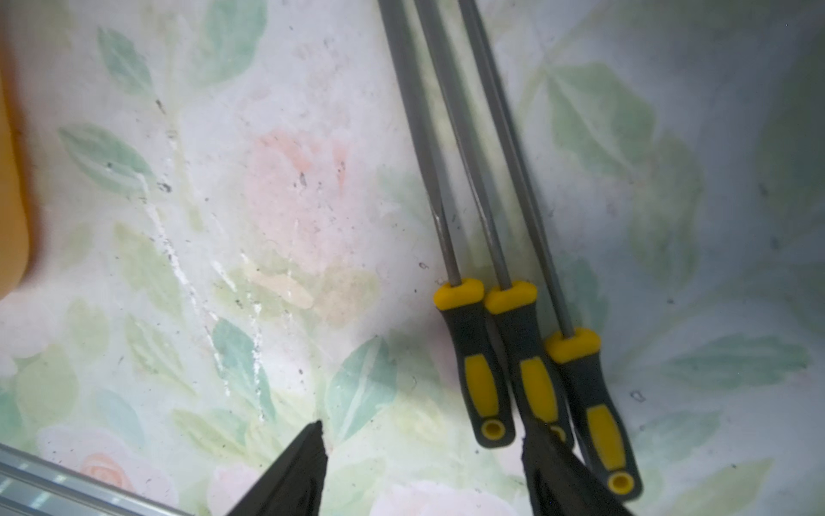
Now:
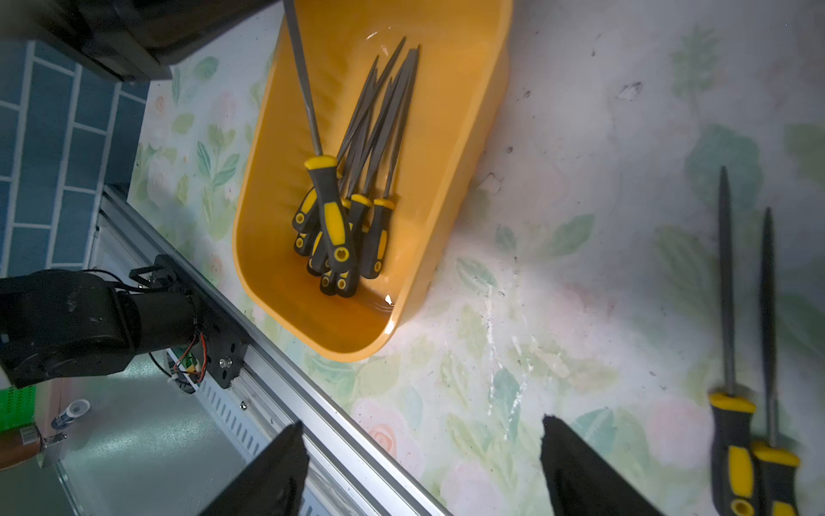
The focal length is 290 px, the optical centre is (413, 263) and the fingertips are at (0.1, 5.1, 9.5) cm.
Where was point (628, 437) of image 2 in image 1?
[412, 368]
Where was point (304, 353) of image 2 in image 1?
out of view
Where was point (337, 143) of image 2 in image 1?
out of view
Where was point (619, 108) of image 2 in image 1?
out of view
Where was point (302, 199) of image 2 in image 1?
out of view
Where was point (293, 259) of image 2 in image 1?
out of view
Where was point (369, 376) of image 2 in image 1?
[34, 393]
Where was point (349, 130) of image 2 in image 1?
out of view
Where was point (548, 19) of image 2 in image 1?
out of view
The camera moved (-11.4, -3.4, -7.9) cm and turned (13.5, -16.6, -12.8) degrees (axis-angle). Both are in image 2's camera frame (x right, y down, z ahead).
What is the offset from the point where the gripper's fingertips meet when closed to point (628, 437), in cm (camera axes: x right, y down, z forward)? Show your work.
In image 1: (412, 368)
Lens distortion: small
Without the rotation = (412, 368) rotated by (-13.5, 16.6, 12.8) degrees = (467, 466)
Disparity in x = 467 - 628 = -161 px
Pixels from centre = 467 - 413 = 54 px
Depth = (focal length × move right - pixels from centre × move ahead) / disparity = (290 × (-11.4) - 54 × (-7.9)) / (-161) = (-3306 - (-426.6)) / (-161) = -2879.4 / (-161) = 17.9 cm
Right of the camera ≈ 13.4 cm
Down from the camera ≈ 10.0 cm
From the fingertips = (right, down, depth) - fingertips = (13.4, 10.0, 17.9) - (0.1, 5.1, 9.5) = (13.3, 4.9, 8.4) cm
Would closing now pinch that exact spot? no
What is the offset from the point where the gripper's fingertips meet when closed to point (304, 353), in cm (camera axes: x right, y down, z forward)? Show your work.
In image 1: out of view, so can't triangulate
Estimated depth ≈ 29.0 cm
Right of the camera ≈ -10.9 cm
Down from the camera ≈ 8.3 cm
From the fingertips = (right, down, depth) - fingertips = (-10.9, 8.3, 29.0) - (0.1, 5.1, 9.5) = (-11.0, 3.2, 19.5) cm
Would closing now pinch that exact spot? no
